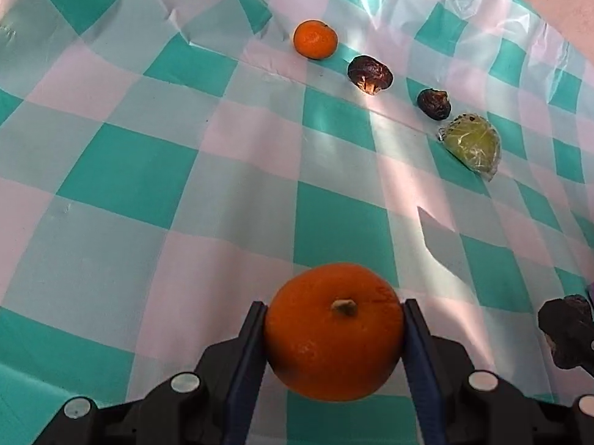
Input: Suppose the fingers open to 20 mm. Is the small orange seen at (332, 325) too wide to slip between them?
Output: yep
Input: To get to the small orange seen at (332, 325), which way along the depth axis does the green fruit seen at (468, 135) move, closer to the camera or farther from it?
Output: closer
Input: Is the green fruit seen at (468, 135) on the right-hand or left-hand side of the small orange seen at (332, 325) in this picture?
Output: right
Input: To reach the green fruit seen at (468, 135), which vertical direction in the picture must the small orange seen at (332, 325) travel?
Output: up
